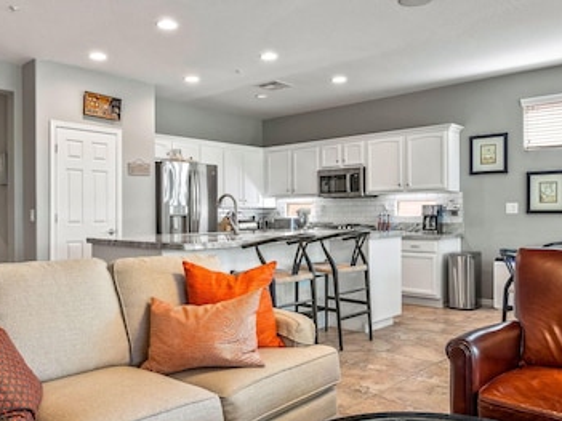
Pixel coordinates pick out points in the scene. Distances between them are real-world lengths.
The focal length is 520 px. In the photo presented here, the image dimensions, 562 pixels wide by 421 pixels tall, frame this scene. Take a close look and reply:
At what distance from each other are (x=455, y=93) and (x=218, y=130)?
11.2 feet

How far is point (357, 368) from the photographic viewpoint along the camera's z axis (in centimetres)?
367

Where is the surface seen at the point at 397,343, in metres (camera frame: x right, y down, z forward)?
(0.97, 1.11, 4.41)

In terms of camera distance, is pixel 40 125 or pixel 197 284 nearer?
pixel 197 284

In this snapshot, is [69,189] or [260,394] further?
[69,189]

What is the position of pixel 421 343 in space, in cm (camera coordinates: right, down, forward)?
(117, 111, 442)

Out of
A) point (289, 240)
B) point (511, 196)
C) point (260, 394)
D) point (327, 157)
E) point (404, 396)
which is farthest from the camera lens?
point (327, 157)

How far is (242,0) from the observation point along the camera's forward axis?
3843mm

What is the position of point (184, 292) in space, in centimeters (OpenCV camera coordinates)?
(-46, 39, 250)

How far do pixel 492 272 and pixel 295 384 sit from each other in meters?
4.78

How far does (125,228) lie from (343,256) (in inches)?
101

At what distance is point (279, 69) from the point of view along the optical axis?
572 cm

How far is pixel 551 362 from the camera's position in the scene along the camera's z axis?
2372 mm

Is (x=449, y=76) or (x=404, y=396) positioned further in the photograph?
(x=449, y=76)

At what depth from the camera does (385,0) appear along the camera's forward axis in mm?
3903

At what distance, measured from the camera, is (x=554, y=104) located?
583 centimetres

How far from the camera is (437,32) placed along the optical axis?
4654 millimetres

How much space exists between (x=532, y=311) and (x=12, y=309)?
2250mm

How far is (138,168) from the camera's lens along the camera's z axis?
597 centimetres

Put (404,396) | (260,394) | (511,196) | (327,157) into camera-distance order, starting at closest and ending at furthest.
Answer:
(260,394) → (404,396) → (511,196) → (327,157)

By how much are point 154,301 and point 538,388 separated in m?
1.59

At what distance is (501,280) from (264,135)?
14.6 feet

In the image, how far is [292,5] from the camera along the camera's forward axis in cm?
396
